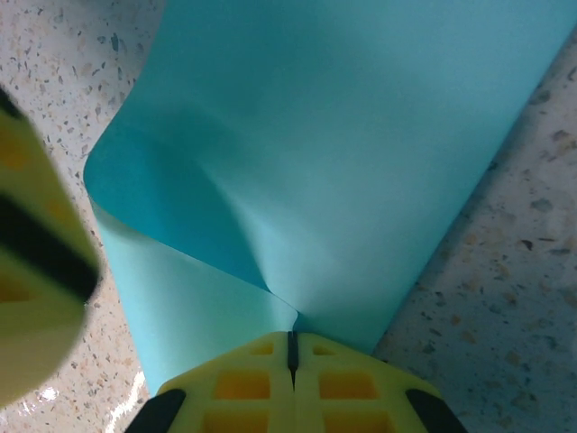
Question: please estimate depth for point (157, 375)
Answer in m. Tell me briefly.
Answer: The range from the camera to point (157, 375) is 0.115 m.

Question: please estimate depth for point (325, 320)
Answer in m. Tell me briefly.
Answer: The range from the camera to point (325, 320) is 0.089 m.

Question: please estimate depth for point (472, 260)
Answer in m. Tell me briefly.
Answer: The range from the camera to point (472, 260) is 0.075 m.

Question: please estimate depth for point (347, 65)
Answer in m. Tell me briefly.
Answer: The range from the camera to point (347, 65) is 0.079 m.

